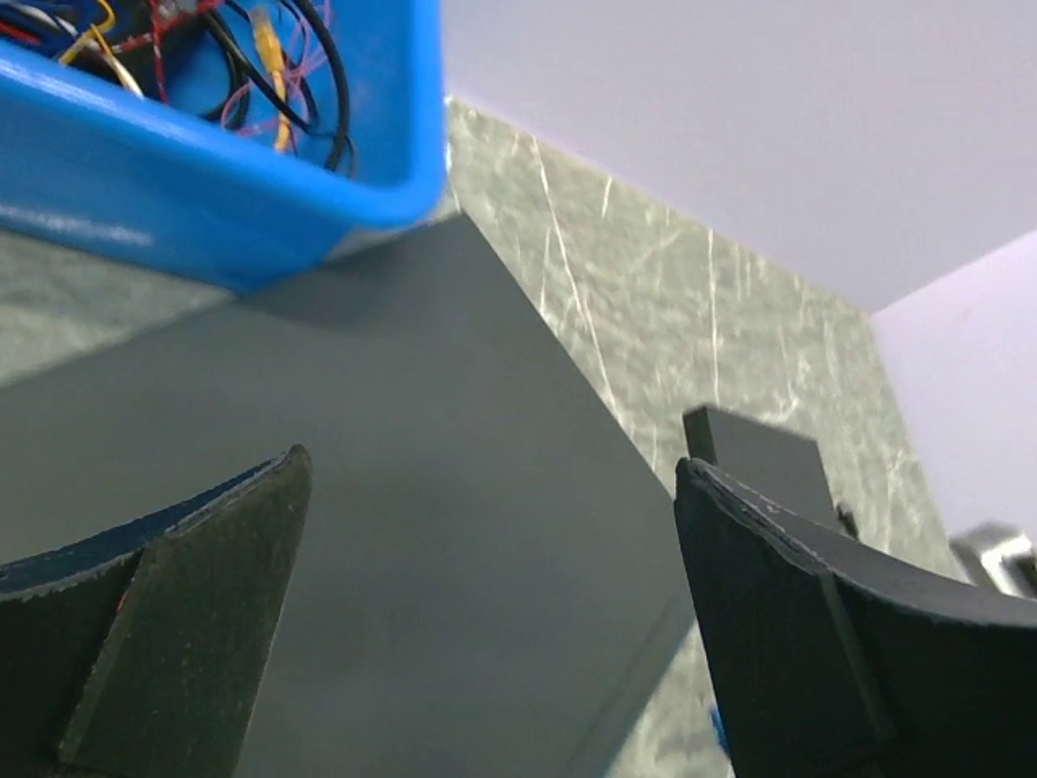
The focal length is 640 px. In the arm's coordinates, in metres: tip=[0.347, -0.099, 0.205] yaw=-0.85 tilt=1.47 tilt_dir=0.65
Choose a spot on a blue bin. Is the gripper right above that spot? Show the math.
Blue bin: at (114, 174)
Spot straight below the gripper: (287, 598)
Offset right in the image ≈ -0.109 m
Offset up in the image ≈ 0.135 m
Image right, in the arm's axes = (cos(yaw), sin(yaw)) = (cos(-0.85), sin(-0.85)) = (0.660, -0.751)
Image up, in the arm's axes = (-sin(yaw), cos(yaw)) = (0.751, 0.660)
Move = offset right · image right + offset up · image up = -0.109 · (0.660, -0.751) + 0.135 · (0.751, 0.660) = (0.029, 0.171) m
Goal = tip + move = (0.347, -0.099) + (0.029, 0.171) = (0.376, 0.072) m
Length of the move = √(0.029² + 0.171²) = 0.173 m
Lined up (within 0.02 m)? 0.173 ≥ 0.02, so no
